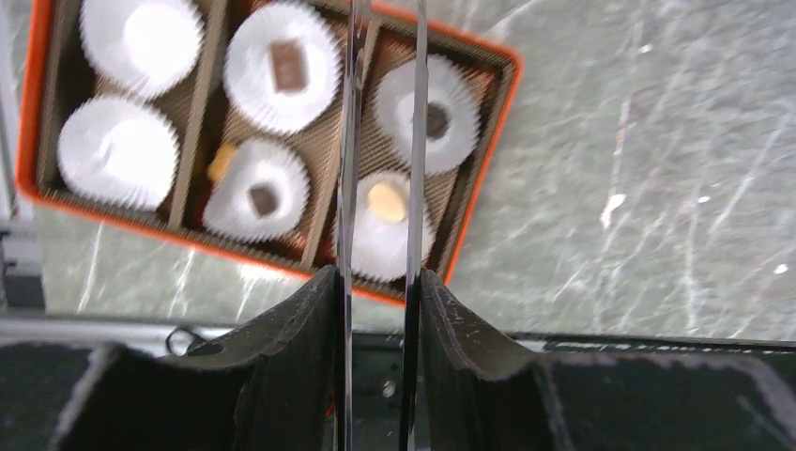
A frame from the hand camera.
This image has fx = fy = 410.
real length of the brown square chocolate seen at (288, 66)?
[A] 5.4 centimeters [B] 3.7 centimeters
Answer: [B]
the brown square chocolate seen at (288, 66) broader than 1 centimeter
[A] Yes [B] No
Answer: [A]
how far is the orange box seen at (482, 141) from the brown square chocolate seen at (288, 66) in real life
[A] 15.7 centimeters [B] 10.4 centimeters
Answer: [A]
